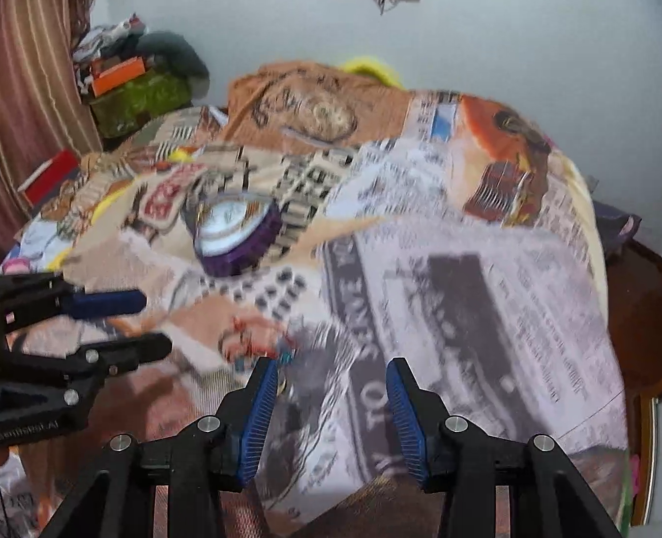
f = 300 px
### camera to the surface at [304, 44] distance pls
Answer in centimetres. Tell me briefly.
About 113.8 cm.

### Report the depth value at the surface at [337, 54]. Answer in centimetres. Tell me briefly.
Looks like 114.4 cm.

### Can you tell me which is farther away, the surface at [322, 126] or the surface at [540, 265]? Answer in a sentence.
It's the surface at [322, 126].

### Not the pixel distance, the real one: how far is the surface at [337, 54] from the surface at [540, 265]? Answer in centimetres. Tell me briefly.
~133.7 cm

